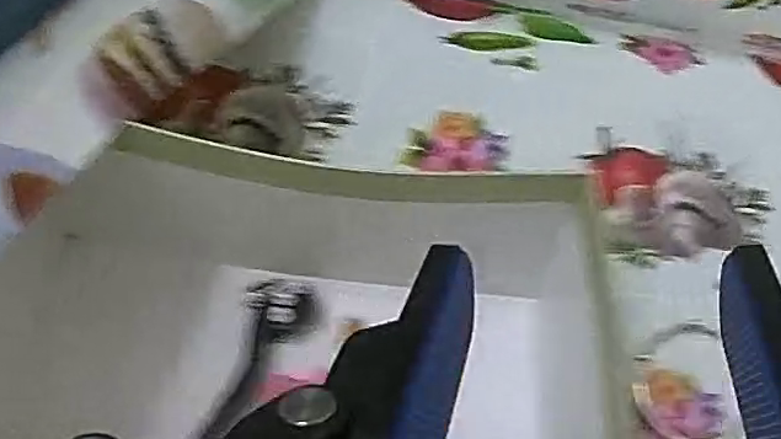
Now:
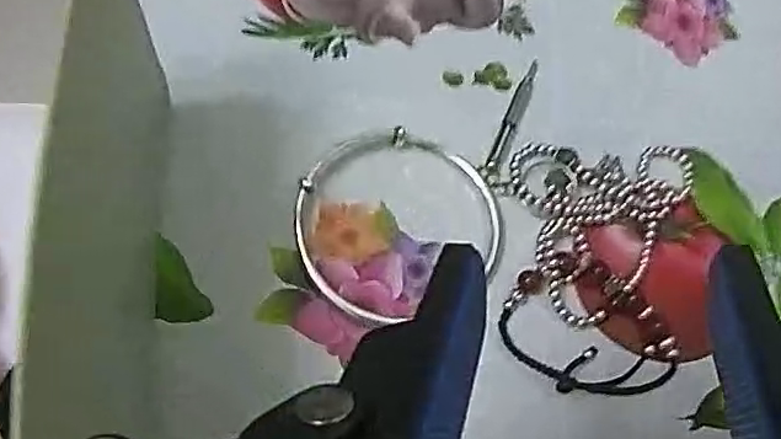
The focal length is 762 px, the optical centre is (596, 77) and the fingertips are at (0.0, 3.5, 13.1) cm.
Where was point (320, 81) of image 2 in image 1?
[633, 284]
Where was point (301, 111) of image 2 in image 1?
[623, 305]
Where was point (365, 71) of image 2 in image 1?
[664, 279]
